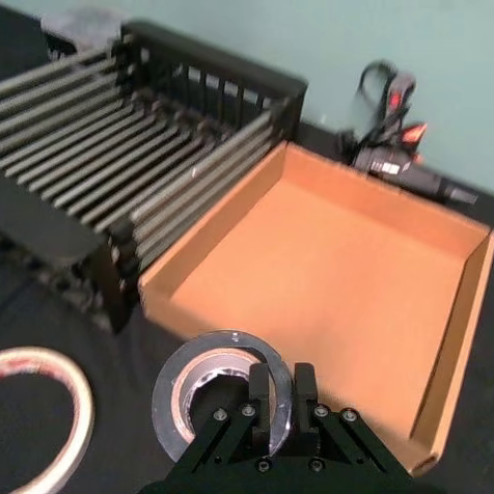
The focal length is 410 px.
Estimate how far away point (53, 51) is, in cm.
52.1
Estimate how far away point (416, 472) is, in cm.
23.4
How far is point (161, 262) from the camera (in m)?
0.274
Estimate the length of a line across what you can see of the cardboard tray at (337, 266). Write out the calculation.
Real span ≈ 20.2 cm
Opposite edges: (216, 214), (467, 358)
Apparent span = √((467 − 216)² + (358 − 214)²) = 289 px
